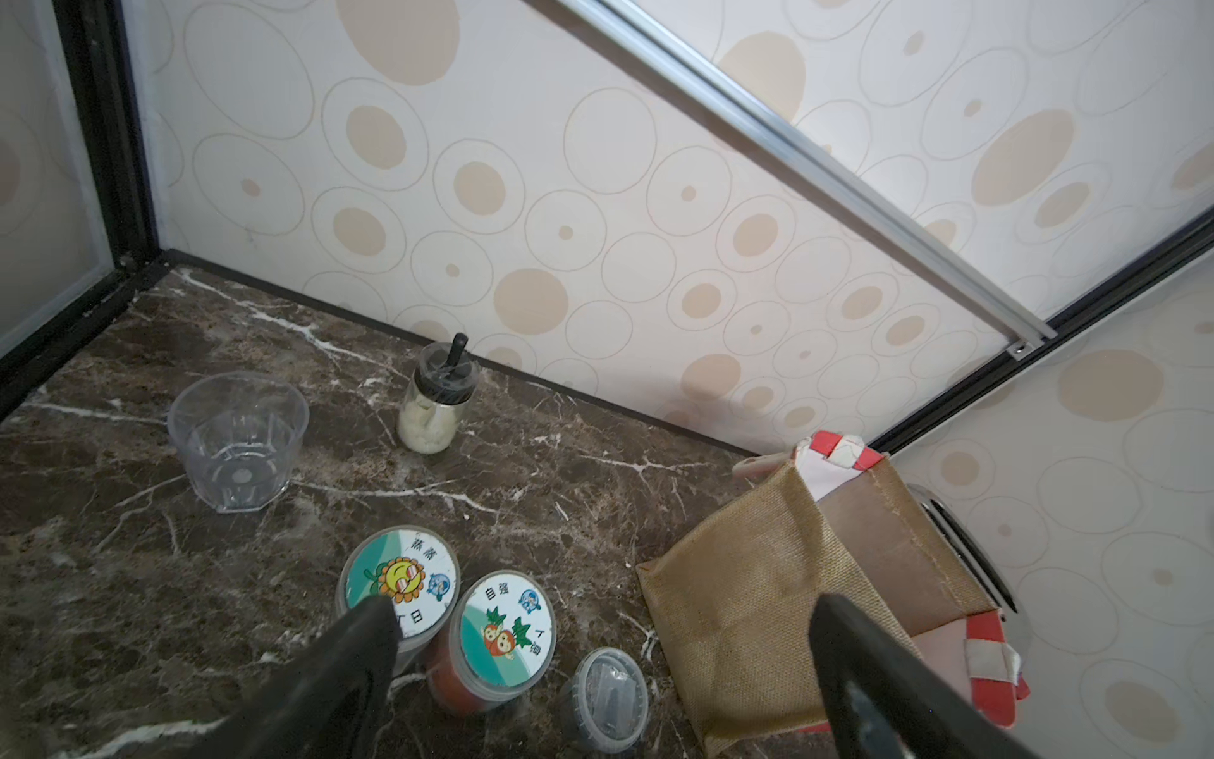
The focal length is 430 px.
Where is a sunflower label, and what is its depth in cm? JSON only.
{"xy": [402, 567], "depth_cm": 32.1}
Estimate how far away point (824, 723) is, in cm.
33.4
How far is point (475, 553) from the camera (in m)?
0.44
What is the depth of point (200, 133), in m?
0.43
